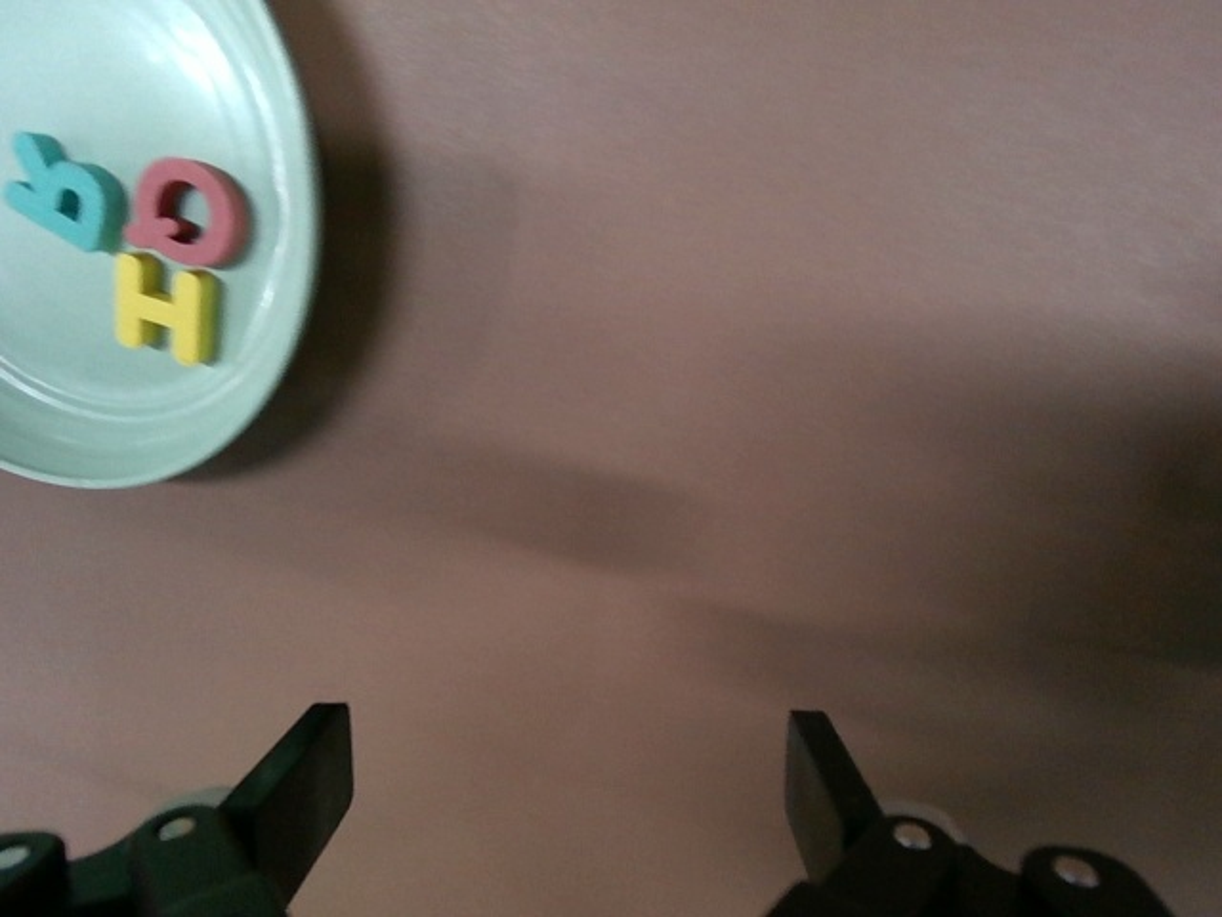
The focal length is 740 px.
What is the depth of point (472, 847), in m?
0.310
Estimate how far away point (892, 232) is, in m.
0.205
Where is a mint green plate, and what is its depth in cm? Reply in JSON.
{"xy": [134, 81], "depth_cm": 22.3}
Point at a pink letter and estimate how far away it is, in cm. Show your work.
Location: (159, 230)
Endpoints: (137, 194), (248, 231)
Apparent span = sqrt((248 - 137)^2 + (231 - 194)^2) = 117 px
Physical span ≈ 3.5 cm
Distance = focal length * physical span / apparent span = 740 * 3.5 / 117 = 22.1 cm
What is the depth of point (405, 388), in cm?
24.6
